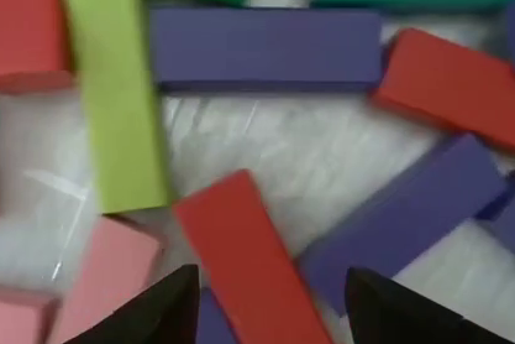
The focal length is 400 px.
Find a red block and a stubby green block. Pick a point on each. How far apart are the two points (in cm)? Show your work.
Red block: at (452, 86), depth ≈ 13.2 cm
Stubby green block: at (106, 15), depth ≈ 12.6 cm
Gap in the image plane ≈ 11.5 cm
Depth gap = 13.2 − 12.6 = 0.6 cm
Distance = √(gap in the image plane² + depth gap²) = √(11.5² + 0.6²) = 11.5 cm
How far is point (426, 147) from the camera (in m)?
0.149
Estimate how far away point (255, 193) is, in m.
0.134
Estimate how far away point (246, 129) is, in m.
0.147
